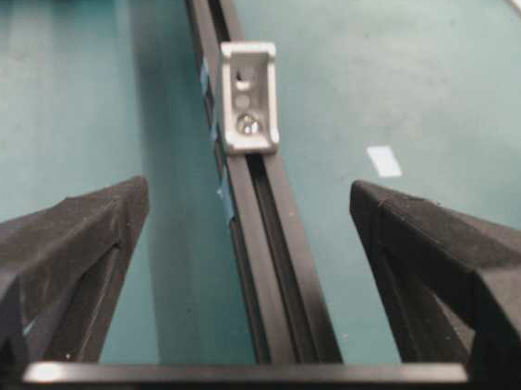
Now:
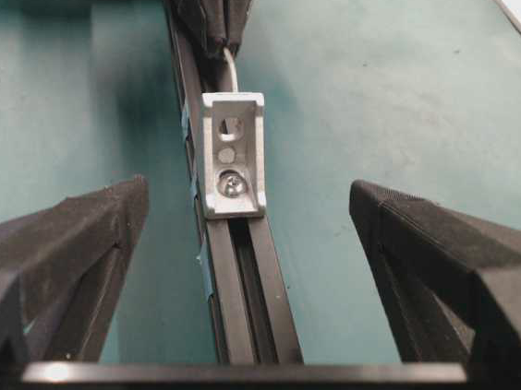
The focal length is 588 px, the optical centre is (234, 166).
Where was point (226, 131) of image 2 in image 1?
[242, 80]
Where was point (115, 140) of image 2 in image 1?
[140, 101]
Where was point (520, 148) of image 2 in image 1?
[510, 106]
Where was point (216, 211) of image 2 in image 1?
[235, 147]
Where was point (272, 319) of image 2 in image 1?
[286, 232]
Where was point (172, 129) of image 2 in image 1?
[191, 91]
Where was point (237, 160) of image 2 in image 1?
[252, 105]
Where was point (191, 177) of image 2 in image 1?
[211, 125]
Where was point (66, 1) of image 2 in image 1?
out of view
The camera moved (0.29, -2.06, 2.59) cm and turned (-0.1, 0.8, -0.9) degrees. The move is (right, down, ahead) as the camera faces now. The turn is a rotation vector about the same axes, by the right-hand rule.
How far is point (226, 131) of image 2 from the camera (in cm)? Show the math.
Match in image 1: (242, 80)
Lens distortion: small
With the camera's turn undone = (242, 80) rotated by (0.1, -0.8, 0.9) degrees = (235, 79)
Disparity in y = 79 − 131 = -52 px
Pixels from centre = 79 − 166 = -87 px
Depth = (focal length × move down − pixels from centre × move ahead) ÷ disparity = (588 × (-2.06) − (-87) × 2.59) ÷ (-52) = (-1211.28 − (-225.33)) ÷ (-52) = -985.95 ÷ (-52) = 19.0 cm
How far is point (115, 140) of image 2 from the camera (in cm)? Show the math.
Match in image 1: (140, 101)
Lens distortion: small
With the camera's turn undone = (140, 101) rotated by (0.1, -0.8, 0.9) degrees = (133, 98)
Disparity in y = 98 − 140 = -42 px
Pixels from centre = 98 − 166 = -68 px
Depth = (focal length × move down − pixels from centre × move ahead) ÷ disparity = (588 × (-2.06) − (-68) × 2.59) ÷ (-42) = (-1211.28 − (-176.12)) ÷ (-42) = -1035.16 ÷ (-42) = 24.6 cm
